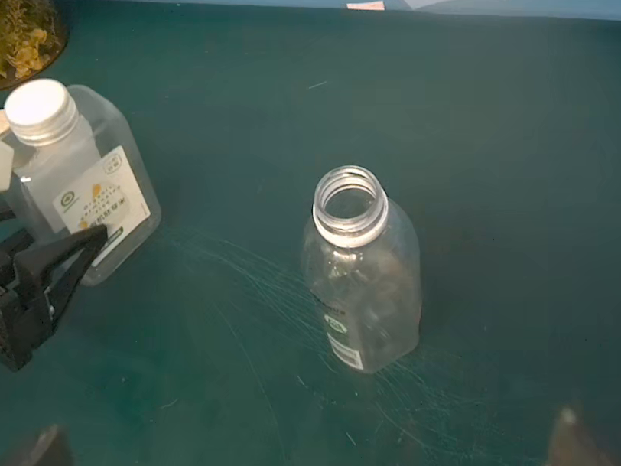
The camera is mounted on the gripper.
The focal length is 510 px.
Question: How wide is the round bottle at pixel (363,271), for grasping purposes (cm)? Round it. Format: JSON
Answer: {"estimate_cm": 7}

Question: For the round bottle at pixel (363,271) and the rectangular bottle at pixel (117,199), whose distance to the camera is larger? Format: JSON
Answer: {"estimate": "rectangular bottle"}

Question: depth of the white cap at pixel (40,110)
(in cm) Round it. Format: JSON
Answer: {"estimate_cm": 34}

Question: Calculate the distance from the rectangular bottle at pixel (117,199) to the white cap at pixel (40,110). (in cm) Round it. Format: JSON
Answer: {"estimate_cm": 9}

